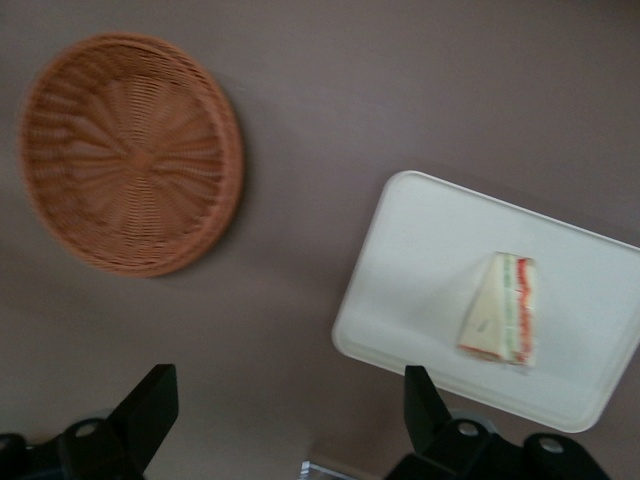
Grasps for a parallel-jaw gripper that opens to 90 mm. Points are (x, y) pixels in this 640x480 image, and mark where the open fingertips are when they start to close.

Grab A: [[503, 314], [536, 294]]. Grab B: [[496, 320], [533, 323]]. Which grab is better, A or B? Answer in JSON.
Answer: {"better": "B", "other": "slips"}

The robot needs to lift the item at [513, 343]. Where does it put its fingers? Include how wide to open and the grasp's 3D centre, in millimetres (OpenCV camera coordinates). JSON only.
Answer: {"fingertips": [[500, 312], [533, 319]], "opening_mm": 43, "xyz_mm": [248, 90, 492]}

